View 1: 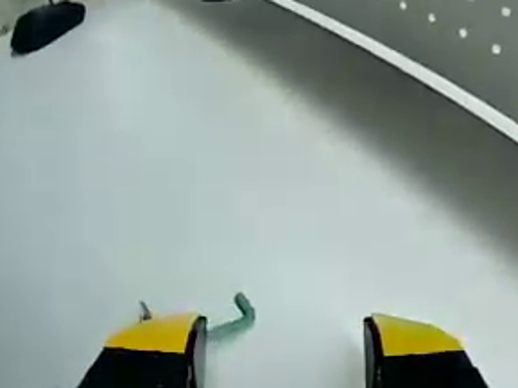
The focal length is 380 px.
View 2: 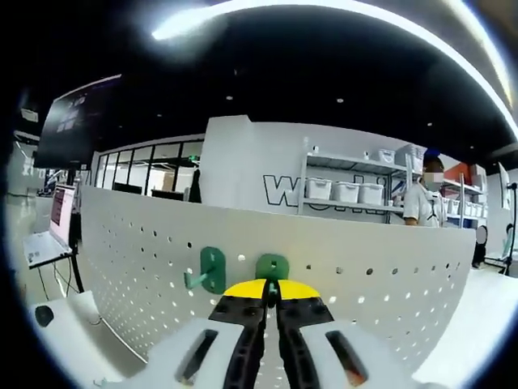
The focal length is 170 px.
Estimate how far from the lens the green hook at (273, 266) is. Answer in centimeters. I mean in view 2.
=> ~12.2 centimeters
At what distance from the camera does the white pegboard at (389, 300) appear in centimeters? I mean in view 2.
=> ~10.2 centimeters
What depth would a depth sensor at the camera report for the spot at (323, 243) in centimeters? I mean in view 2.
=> ~11.8 centimeters
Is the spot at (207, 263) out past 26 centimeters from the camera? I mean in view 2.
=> no
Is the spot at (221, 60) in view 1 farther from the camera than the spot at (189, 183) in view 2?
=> no
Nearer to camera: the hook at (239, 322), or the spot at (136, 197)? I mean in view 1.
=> the hook at (239, 322)
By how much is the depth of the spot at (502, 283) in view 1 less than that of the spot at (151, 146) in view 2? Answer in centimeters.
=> 361.2 centimeters
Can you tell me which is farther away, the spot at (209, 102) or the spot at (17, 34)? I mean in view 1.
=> the spot at (17, 34)
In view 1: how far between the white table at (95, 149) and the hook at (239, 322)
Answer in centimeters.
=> ~14.5 centimeters
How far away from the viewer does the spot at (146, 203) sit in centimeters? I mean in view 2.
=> ~15.4 centimeters
